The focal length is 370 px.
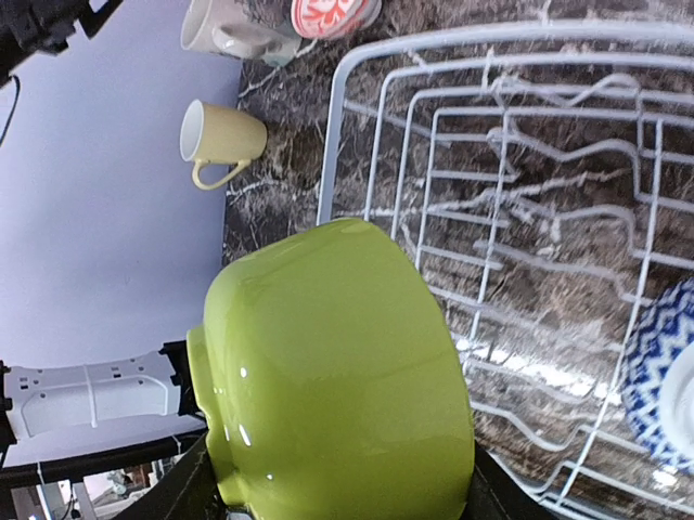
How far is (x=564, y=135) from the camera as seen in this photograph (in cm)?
22.0

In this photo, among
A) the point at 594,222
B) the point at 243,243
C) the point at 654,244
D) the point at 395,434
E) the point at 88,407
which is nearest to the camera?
the point at 395,434

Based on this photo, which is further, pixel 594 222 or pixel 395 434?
pixel 594 222

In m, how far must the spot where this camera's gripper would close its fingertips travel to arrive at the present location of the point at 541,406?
0.218

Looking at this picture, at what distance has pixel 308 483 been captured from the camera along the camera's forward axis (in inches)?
2.67

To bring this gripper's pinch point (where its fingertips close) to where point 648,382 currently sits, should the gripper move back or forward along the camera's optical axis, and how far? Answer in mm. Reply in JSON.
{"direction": "forward", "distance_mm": 41}

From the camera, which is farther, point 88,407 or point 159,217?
point 159,217

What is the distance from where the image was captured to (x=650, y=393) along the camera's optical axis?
0.437 ft

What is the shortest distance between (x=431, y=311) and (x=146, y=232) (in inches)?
22.20

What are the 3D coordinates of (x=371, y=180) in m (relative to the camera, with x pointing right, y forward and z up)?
(0.033, 0.353, 0.078)

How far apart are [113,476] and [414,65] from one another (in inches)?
50.11

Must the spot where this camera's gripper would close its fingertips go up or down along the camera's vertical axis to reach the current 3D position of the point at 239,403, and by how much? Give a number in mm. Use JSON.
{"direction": "up", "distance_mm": 22}

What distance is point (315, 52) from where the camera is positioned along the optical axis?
0.409 metres

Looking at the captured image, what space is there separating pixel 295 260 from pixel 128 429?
0.673 m

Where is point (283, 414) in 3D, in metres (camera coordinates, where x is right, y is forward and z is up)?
(-0.011, 0.069, -0.031)

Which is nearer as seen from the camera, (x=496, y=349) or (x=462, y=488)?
(x=462, y=488)

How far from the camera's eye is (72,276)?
1.517ft

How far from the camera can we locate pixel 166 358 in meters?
0.381

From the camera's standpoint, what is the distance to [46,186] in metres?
0.412

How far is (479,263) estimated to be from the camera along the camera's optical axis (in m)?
0.277

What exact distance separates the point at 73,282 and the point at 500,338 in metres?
0.563

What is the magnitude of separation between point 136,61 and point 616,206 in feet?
2.047

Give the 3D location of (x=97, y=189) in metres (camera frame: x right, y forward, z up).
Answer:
(-0.357, 0.467, 0.107)

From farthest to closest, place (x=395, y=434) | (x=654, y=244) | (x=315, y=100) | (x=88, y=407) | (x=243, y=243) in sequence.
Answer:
(x=243, y=243) → (x=315, y=100) → (x=88, y=407) → (x=654, y=244) → (x=395, y=434)

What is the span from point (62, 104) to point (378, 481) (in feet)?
1.937

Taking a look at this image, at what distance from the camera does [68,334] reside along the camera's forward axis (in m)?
0.469

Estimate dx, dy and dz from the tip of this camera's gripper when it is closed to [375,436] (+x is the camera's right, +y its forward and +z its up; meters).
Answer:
(0.007, -0.026, 0.017)
